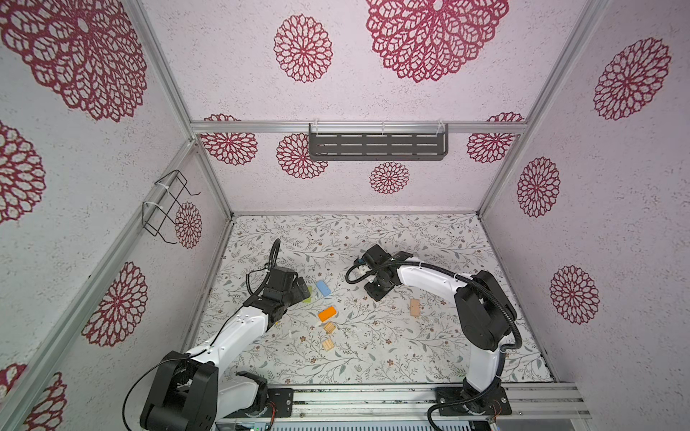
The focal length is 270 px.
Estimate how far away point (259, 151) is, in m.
1.041
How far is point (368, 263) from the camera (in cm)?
78.8
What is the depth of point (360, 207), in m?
1.274
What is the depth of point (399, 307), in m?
0.945
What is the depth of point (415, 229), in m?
1.188
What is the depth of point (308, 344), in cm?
86.3
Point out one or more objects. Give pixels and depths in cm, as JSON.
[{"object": "orange wood block", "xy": [324, 315], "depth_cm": 92.6}, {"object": "natural wood block", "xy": [329, 327], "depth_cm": 88.4}, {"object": "blue wood block", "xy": [324, 289], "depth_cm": 98.3}, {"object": "long natural wood block", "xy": [414, 303], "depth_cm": 94.8}, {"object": "grooved natural block", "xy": [328, 344], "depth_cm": 85.1}]
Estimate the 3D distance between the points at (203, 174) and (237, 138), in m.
0.216
